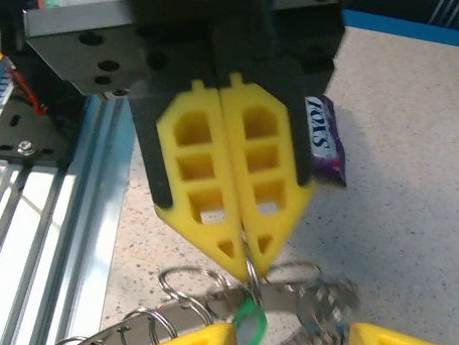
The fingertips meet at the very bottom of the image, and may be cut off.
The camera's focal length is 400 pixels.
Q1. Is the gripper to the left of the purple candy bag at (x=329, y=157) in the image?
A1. yes

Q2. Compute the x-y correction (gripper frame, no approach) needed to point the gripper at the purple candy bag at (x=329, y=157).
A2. right: 0.043m; down: 0.079m

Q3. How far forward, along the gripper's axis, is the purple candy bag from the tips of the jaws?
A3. roughly 0.333m

